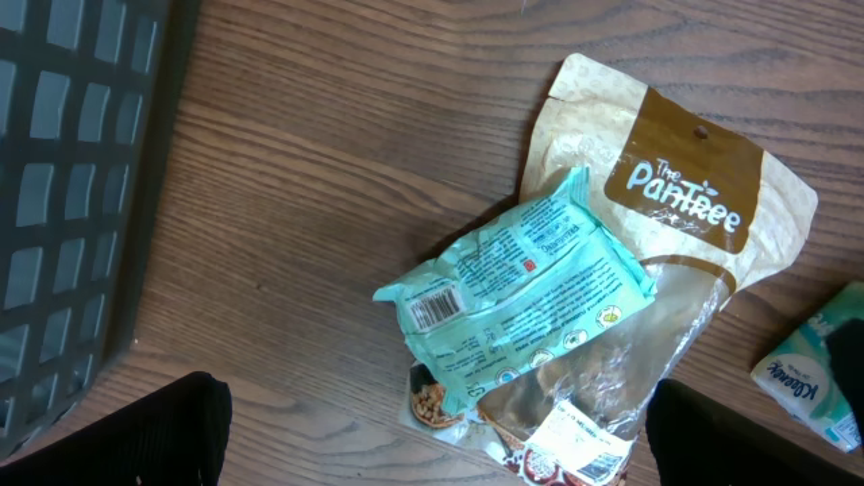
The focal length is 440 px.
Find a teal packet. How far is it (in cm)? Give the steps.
Position in the image: (535, 282)
Edges: (416, 357), (612, 235)
Apparent size = √((612 − 416)² + (357 − 235)²) = 231 px
Real size ≈ 11.4 cm
Distance = focal length × real size / apparent size = 440 × 11.4 / 231 = 21.7 cm
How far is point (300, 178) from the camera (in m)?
0.264
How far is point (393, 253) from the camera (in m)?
0.264
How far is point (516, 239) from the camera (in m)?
0.216
